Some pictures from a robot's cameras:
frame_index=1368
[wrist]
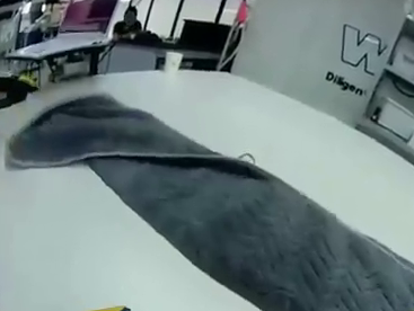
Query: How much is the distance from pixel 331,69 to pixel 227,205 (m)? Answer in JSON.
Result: {"result_m": 2.71}
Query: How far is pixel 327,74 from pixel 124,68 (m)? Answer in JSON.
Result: {"result_m": 2.17}
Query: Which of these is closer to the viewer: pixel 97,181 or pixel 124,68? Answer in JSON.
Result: {"result": "pixel 97,181"}
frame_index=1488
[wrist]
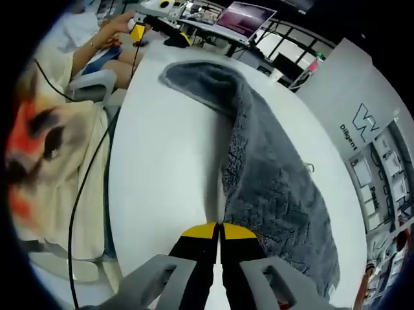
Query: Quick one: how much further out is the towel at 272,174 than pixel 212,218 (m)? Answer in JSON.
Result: {"result_m": 0.04}
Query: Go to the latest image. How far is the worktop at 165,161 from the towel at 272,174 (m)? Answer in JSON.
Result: {"result_m": 0.13}
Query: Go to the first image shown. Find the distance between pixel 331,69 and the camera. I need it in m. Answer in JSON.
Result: {"result_m": 2.36}
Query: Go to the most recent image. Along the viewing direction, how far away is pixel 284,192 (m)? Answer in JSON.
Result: {"result_m": 0.15}
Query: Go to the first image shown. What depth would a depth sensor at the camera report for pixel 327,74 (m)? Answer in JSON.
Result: {"result_m": 2.40}
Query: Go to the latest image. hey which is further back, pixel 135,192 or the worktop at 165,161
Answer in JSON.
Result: {"result": "worktop at 165,161"}
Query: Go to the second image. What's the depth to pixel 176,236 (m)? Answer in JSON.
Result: {"result_m": 0.11}
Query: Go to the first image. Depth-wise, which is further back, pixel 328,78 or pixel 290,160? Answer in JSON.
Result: {"result": "pixel 328,78"}
